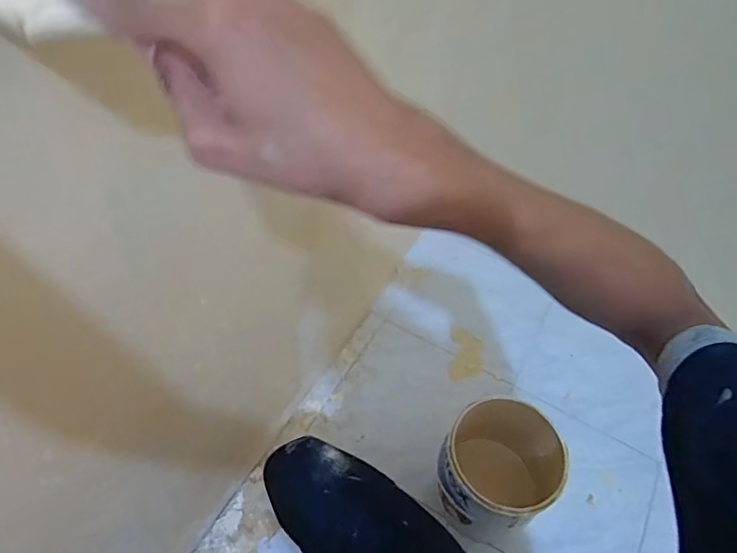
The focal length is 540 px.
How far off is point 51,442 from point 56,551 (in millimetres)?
173

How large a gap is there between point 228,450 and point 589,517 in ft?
2.064

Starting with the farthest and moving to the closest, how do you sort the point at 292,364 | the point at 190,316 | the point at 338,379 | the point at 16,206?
the point at 338,379 > the point at 292,364 > the point at 190,316 > the point at 16,206

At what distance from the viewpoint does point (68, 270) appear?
15.90 inches

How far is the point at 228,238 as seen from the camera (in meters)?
0.591

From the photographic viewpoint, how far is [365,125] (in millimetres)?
221

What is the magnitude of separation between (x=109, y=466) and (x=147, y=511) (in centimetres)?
16.7

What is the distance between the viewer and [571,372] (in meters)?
1.102

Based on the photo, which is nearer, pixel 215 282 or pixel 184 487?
pixel 215 282

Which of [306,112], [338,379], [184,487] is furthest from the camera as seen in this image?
[338,379]

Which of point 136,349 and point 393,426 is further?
point 393,426

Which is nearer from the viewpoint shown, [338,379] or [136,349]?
[136,349]

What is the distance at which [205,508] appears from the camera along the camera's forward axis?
2.900 ft

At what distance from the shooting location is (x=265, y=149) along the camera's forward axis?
0.219 meters

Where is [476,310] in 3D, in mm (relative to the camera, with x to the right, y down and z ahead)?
(233, 74, 1163)

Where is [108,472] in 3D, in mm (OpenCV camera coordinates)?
(-278, 209, 584)

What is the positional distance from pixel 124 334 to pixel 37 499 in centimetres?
16.6

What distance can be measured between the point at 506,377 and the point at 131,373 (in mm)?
781

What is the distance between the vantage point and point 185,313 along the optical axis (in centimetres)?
57.6

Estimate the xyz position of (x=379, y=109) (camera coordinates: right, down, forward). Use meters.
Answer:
(0.005, -0.070, 0.226)

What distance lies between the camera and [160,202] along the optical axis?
461 millimetres

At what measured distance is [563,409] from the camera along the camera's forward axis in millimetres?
1070

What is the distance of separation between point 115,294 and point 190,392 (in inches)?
8.59
